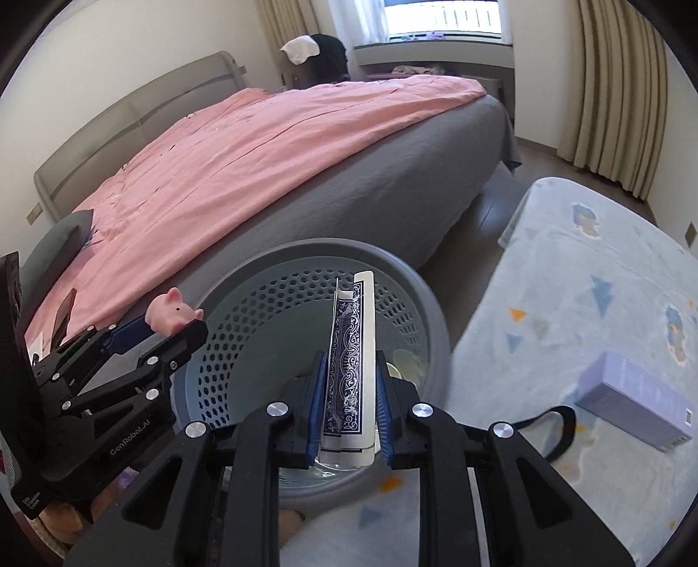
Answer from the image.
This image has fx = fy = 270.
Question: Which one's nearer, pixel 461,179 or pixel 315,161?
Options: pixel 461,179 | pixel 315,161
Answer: pixel 315,161

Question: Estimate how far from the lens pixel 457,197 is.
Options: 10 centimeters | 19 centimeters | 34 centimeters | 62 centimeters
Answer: 62 centimeters

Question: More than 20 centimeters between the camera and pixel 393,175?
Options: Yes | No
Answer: Yes

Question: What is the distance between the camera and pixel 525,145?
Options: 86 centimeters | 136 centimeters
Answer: 136 centimeters

